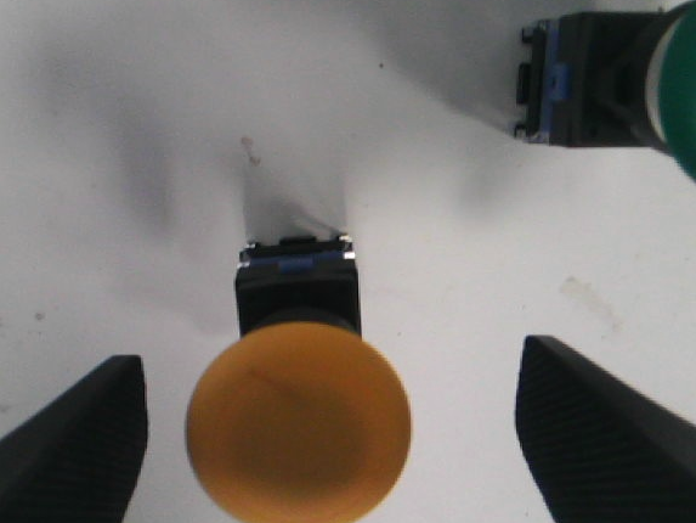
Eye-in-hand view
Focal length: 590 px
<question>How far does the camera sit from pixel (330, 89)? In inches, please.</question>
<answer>6.5</answer>
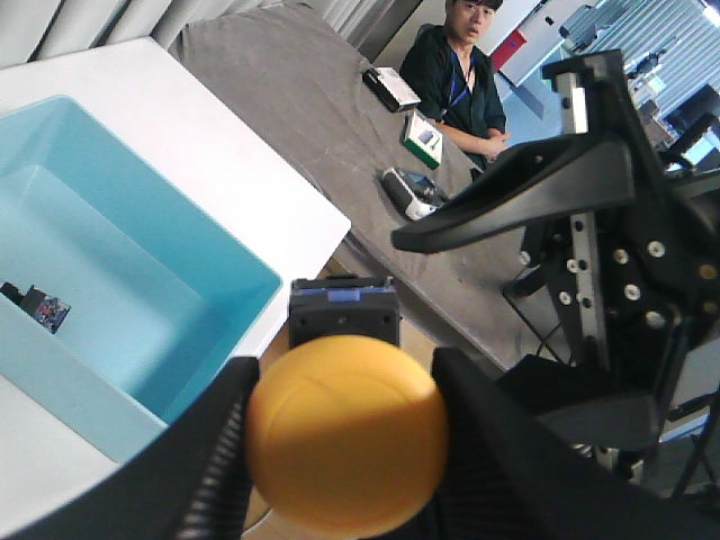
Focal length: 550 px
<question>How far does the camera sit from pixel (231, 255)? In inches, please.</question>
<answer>25.7</answer>
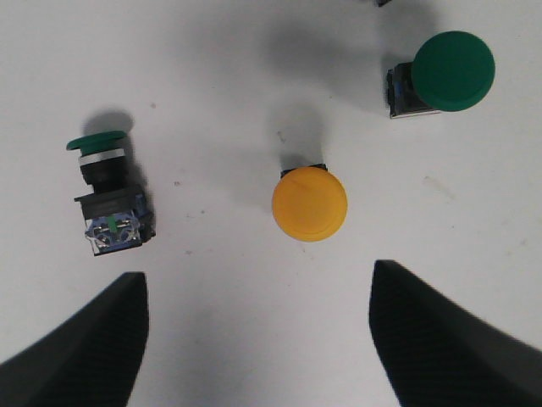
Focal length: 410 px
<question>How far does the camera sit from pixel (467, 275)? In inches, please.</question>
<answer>11.1</answer>
